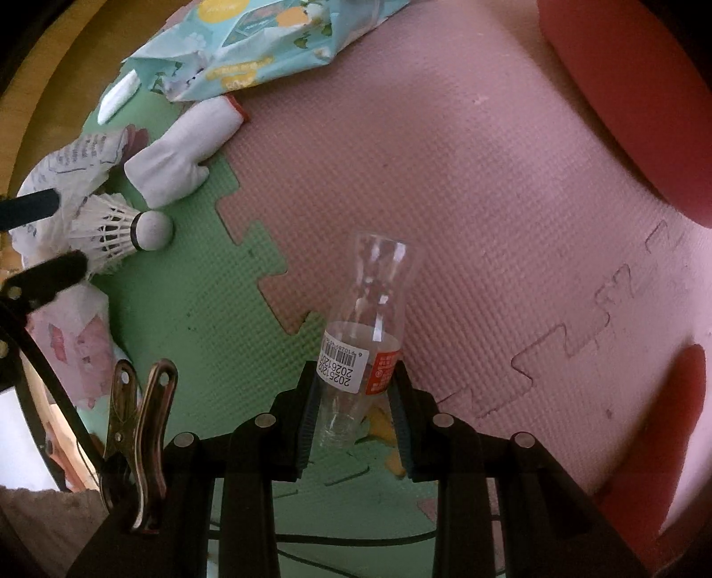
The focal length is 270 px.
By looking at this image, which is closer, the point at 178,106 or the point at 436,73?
the point at 436,73

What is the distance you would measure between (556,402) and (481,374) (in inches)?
1.98

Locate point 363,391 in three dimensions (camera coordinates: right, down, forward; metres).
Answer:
(0.003, 0.035, 0.099)

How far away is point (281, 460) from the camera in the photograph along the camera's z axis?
0.207ft

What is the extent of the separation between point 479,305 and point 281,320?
97mm

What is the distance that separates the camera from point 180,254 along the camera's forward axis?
150mm

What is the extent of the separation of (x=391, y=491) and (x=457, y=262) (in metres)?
0.131

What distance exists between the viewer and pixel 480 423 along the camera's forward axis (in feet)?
0.390

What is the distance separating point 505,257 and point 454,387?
2.60 inches

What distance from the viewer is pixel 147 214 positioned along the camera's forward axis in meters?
0.137

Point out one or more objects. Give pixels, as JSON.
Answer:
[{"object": "red container", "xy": [623, 102]}, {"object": "clear plastic bottle", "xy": [363, 337]}]

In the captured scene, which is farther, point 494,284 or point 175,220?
point 175,220

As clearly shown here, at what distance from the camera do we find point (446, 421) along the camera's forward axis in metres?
0.077

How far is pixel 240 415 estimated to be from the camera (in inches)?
5.82

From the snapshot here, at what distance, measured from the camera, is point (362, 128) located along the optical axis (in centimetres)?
12.1

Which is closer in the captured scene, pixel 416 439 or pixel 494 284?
pixel 416 439

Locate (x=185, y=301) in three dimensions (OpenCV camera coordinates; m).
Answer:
(-0.109, 0.002, 0.151)

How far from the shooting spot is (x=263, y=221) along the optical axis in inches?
5.36
